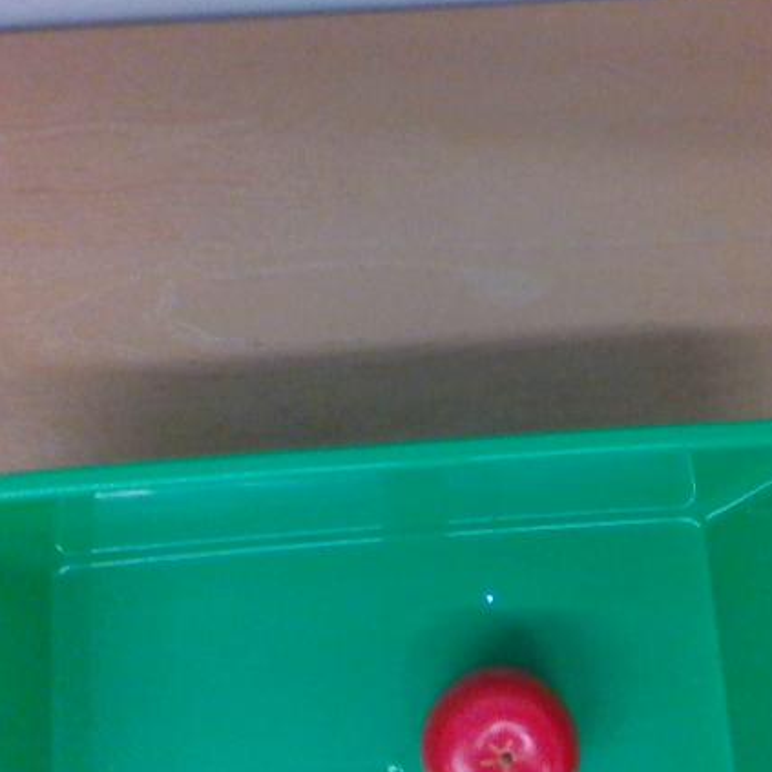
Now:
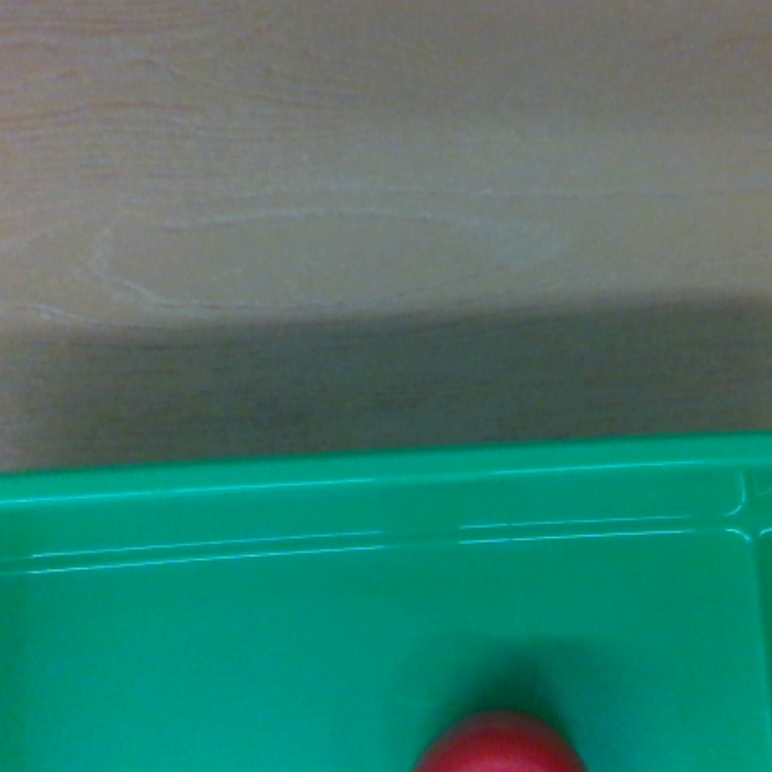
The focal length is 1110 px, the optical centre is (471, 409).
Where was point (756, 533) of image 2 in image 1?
[704, 519]
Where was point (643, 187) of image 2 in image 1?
[607, 241]
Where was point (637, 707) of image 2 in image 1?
[611, 666]
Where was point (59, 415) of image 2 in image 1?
[130, 433]
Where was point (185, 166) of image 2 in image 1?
[232, 230]
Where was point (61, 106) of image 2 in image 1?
[130, 182]
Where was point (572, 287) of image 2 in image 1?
[551, 323]
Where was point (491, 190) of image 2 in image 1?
[483, 245]
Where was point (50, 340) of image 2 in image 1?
[122, 372]
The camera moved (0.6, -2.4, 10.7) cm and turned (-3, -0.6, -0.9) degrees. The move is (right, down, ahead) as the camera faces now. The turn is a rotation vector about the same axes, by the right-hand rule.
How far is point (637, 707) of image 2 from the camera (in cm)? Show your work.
In image 1: (611, 666)
Lens distortion: small
Corrected for the turn = (611, 666) rotated by (3, 0.6, 0.9) degrees = (618, 608)
Parallax in y = 608 - 707 = -99 px
Pixels from centre = 608 - 409 = 199 px
Depth = (focal length * move down - pixels from centre * move ahead) / parallax = (1110 * (-2.4) - 199 * 10.7) / (-99) = (-2664 - 2129.3) / (-99) = -4793.3 / (-99) = 48.4 cm
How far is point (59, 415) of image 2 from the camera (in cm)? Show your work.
In image 1: (130, 433)
Lens distortion: small
Corrected for the turn = (130, 433) rotated by (3, 0.6, 0.9) degrees = (143, 370)
Parallax in x = 143 - 59 = 84 px
Pixels from centre = 143 - 471 = -328 px
Depth = (focal length * move right - pixels from centre * move ahead) / parallax = (1110 * 0.6 - (-328) * 10.7) / 84 = (666 - (-3509.6)) / 84 = 4175.6 / 84 = 49.7 cm
